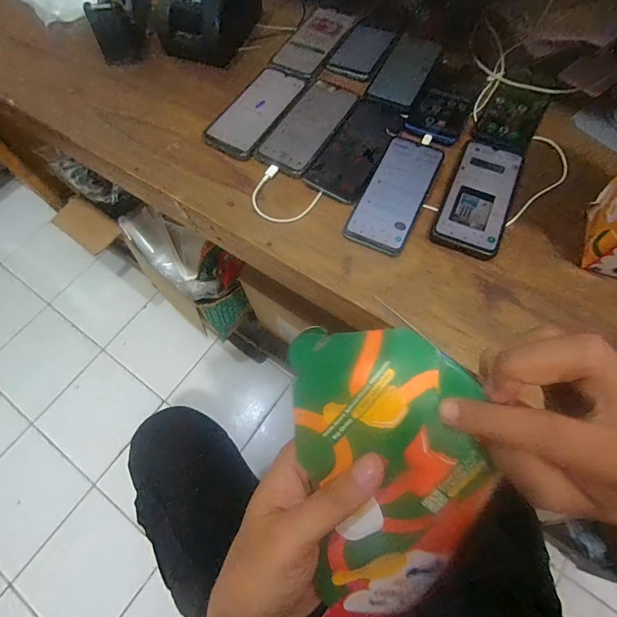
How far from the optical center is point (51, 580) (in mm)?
972

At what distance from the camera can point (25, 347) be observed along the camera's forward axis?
3.928 feet

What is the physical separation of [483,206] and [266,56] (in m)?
0.420

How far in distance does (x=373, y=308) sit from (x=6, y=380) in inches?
52.53

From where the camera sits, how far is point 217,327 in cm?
91.8

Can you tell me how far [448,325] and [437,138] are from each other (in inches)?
10.52

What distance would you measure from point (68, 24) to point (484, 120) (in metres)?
0.723

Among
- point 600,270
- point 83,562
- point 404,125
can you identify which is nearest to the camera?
point 600,270

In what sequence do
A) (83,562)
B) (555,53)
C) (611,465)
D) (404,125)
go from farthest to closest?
(83,562), (555,53), (404,125), (611,465)

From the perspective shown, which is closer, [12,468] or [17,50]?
[17,50]

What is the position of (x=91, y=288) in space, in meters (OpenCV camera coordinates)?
(-0.789, -0.073, 1.266)

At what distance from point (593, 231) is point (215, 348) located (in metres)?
1.038

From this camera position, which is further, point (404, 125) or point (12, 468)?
point (12, 468)

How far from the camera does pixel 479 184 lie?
43.6 centimetres

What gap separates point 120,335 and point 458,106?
46.68 inches

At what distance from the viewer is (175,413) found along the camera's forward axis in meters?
0.530

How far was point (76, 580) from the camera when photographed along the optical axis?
3.324 ft

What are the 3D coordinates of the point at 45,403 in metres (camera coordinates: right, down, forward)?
(-0.873, 0.316, 1.157)

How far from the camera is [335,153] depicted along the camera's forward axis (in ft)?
1.535

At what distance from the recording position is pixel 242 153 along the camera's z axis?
1.594 feet

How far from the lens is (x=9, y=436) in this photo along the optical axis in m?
1.241

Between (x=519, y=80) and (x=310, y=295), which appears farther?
(x=519, y=80)

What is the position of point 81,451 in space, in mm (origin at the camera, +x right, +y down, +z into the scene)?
(-695, 439, 1065)
